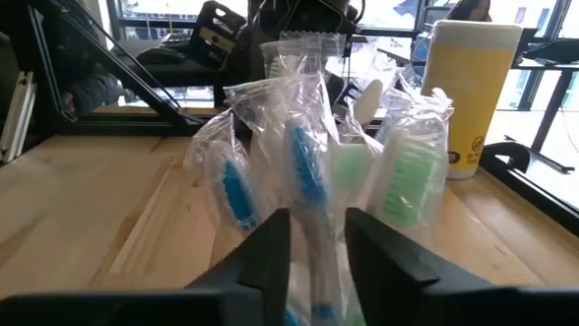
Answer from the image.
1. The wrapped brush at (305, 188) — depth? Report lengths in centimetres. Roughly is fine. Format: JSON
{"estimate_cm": 12}
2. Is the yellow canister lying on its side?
No, it is standing upright.
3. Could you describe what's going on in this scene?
Several brushes with blue or green bristles, each in clear plastic wrapping, stand in front of a dark gripper on a light wooden surface. A yellow canister with a white top stands to the right. Behind them are black frame bars, dark equipment and large bright windows.
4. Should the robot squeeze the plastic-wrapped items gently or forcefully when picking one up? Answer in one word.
Gently
